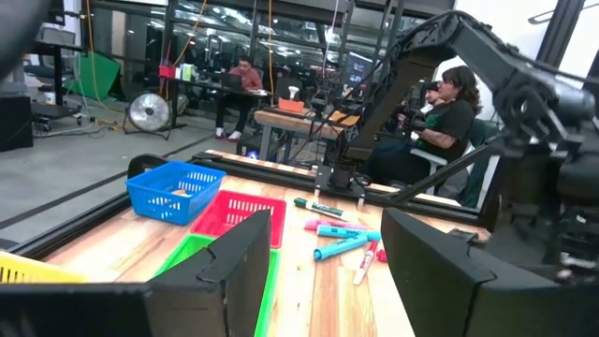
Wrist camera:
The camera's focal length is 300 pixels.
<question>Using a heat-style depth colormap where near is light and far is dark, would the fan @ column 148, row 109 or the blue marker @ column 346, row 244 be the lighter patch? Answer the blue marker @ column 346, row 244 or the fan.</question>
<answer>the blue marker</answer>
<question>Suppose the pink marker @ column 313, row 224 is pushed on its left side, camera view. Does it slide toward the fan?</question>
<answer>no</answer>
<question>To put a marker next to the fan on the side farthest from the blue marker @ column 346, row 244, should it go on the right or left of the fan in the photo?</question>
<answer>left</answer>
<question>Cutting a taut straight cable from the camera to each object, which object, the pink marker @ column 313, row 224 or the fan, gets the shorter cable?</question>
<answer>the pink marker</answer>
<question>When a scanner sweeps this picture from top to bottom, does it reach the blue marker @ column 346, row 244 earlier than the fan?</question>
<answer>no</answer>
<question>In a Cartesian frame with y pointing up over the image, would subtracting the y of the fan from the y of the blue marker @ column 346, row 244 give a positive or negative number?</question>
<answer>negative</answer>
